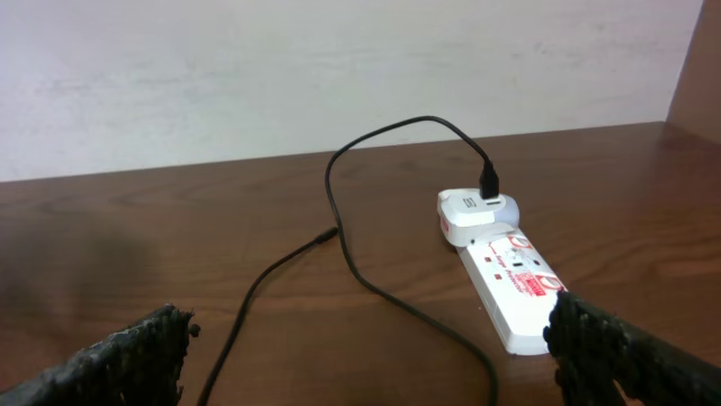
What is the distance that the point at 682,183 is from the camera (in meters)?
0.453

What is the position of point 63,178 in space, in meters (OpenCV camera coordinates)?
(-0.499, -0.038, 0.615)

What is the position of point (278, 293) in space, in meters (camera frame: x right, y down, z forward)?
(-0.074, 0.088, 0.347)

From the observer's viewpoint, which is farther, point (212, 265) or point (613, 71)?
point (613, 71)

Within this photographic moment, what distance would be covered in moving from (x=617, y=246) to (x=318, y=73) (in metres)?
0.446

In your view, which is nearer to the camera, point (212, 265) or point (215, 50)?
point (212, 265)

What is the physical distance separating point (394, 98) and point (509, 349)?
42.3 cm

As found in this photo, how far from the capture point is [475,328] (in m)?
0.295

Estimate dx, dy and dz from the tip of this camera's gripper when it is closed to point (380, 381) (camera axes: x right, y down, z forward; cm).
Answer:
(1.7, 9.5, 16.8)

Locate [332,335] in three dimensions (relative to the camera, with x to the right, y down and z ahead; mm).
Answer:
(-20, 110, 301)

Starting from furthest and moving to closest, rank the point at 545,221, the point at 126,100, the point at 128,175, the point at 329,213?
the point at 128,175 > the point at 126,100 > the point at 329,213 > the point at 545,221

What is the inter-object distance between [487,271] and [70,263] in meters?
0.450

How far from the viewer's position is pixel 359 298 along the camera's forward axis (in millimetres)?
334

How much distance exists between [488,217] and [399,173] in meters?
0.215

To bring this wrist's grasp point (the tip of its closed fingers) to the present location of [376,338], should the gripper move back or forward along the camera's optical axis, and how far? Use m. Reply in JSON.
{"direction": "forward", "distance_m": 0.199}

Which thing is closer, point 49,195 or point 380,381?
point 380,381

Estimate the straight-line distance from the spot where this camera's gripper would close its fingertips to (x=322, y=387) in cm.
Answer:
19.7

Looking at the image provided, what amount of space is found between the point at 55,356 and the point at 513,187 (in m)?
0.509

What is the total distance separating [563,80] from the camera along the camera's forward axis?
1.933 feet

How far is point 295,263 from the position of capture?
0.382 meters

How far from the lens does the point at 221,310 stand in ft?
1.097

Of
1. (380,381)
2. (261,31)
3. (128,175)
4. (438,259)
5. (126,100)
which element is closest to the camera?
(380,381)

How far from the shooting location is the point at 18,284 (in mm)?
387

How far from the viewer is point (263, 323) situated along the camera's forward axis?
31.7 cm

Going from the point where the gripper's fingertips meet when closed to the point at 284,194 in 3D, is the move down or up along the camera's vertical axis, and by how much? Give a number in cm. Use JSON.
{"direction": "up", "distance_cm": 4.4}

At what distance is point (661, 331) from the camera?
27.7 cm

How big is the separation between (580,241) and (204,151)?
0.555 metres
